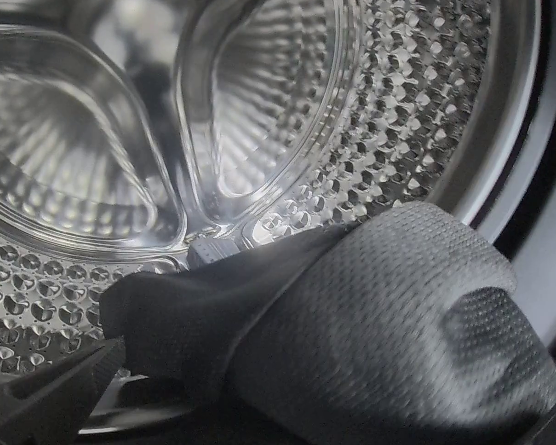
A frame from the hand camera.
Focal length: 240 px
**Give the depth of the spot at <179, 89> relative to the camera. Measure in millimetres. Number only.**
193

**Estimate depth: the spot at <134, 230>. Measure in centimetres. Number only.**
26.0

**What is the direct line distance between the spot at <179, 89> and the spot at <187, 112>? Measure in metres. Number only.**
0.024

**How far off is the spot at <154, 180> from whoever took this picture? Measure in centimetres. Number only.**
23.6

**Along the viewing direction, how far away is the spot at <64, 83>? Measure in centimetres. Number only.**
13.7

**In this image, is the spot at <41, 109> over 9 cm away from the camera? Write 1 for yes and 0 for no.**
1

